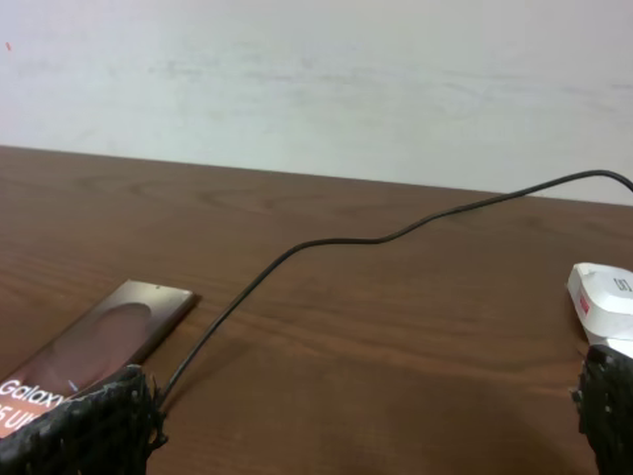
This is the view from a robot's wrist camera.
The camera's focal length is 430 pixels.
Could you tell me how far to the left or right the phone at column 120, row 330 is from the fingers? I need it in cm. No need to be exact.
left by 18 cm
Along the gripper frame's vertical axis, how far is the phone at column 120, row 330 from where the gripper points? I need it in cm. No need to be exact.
down by 13 cm
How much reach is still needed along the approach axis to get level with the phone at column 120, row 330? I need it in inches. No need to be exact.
about 8 in
